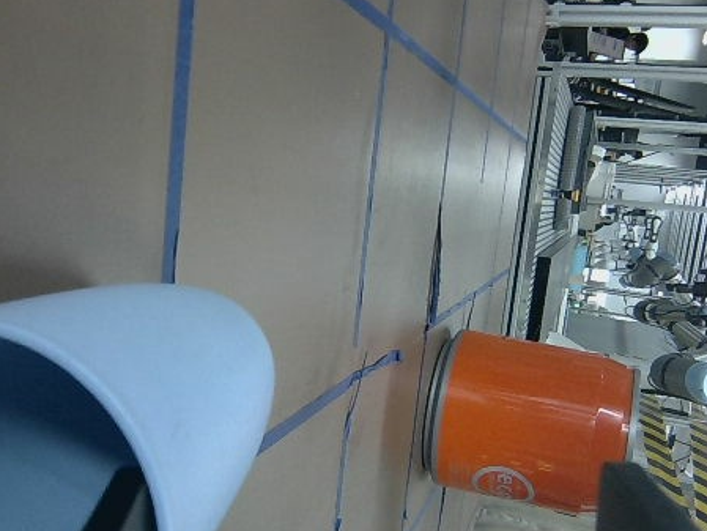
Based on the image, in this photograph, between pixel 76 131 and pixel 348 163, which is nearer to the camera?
pixel 76 131

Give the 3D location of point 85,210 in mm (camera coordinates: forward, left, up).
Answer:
(223, 83, 17)

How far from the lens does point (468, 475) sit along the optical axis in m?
0.767

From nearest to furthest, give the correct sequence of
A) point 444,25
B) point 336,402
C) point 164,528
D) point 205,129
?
point 164,528 → point 205,129 → point 336,402 → point 444,25

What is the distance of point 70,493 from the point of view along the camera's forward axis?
19.8cm

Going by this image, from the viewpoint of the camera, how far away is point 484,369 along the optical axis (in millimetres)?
771

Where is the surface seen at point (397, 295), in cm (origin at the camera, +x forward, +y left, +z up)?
(60.1, -3.6, -2.5)

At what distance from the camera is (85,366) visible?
0.472 ft

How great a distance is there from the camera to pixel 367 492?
1.933 ft

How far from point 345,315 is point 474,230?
0.481 metres

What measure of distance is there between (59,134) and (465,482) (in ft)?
2.184

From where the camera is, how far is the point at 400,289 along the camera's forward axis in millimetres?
610

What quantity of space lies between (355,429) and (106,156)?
34.9 centimetres

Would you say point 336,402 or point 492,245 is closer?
point 336,402

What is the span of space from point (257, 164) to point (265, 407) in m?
0.146

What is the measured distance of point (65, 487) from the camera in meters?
0.199

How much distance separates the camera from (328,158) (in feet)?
1.364

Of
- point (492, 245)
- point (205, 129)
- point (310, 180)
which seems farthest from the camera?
point (492, 245)

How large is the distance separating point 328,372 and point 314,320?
0.049 metres

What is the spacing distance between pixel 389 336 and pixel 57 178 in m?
0.410

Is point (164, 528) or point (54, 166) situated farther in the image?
point (54, 166)

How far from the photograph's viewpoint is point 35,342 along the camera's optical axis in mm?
141

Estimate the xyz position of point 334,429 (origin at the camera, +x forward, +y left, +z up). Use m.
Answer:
(0.487, 0.013, -0.110)
